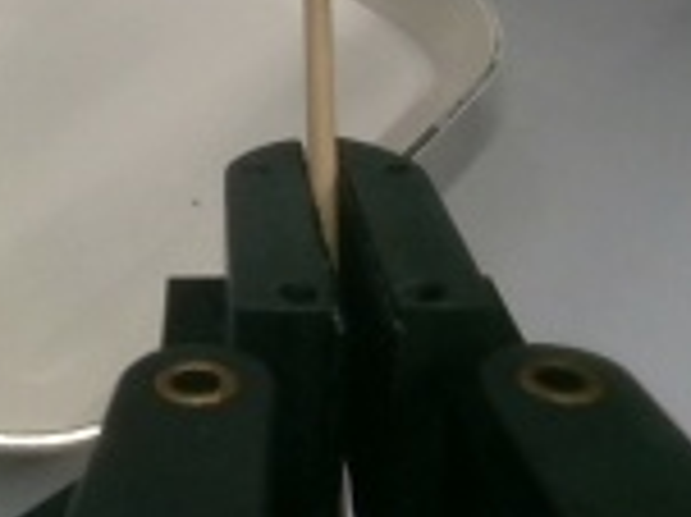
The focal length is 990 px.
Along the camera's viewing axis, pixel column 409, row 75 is 8.5 inches out.
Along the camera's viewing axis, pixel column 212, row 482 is 2.4 inches out.
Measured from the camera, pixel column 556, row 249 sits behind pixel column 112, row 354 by 1.6 inches.
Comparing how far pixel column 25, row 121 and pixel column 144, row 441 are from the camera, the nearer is pixel column 144, row 441.
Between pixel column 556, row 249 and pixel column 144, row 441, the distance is 5.7 inches.
